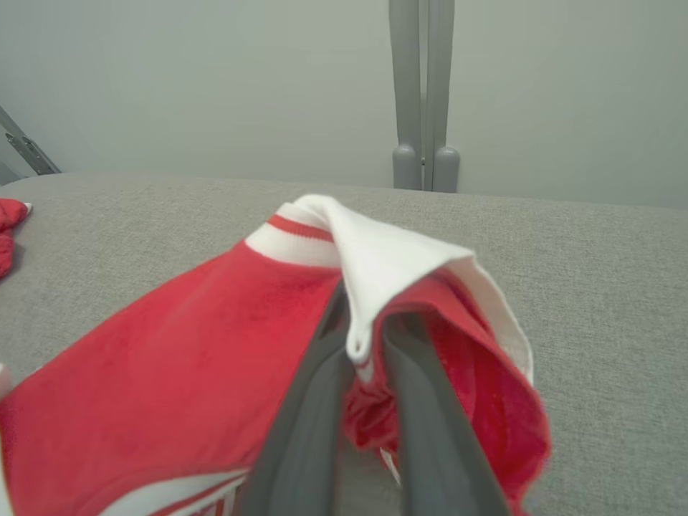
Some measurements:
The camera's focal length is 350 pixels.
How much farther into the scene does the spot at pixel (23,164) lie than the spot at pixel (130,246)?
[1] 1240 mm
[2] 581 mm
[2] 581 mm
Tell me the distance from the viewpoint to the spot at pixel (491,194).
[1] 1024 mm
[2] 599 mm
[2] 599 mm
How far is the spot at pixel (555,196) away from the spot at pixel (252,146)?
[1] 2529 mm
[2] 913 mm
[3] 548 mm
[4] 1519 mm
[3] 548 mm
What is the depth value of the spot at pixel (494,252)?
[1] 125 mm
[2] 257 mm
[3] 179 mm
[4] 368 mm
[2] 257 mm
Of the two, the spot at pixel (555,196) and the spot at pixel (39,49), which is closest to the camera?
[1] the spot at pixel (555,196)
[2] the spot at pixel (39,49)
[1] the spot at pixel (555,196)
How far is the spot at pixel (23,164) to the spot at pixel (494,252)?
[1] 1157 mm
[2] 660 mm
[1] 1157 mm
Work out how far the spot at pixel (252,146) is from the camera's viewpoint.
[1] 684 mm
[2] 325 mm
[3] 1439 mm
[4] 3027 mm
[1] 684 mm
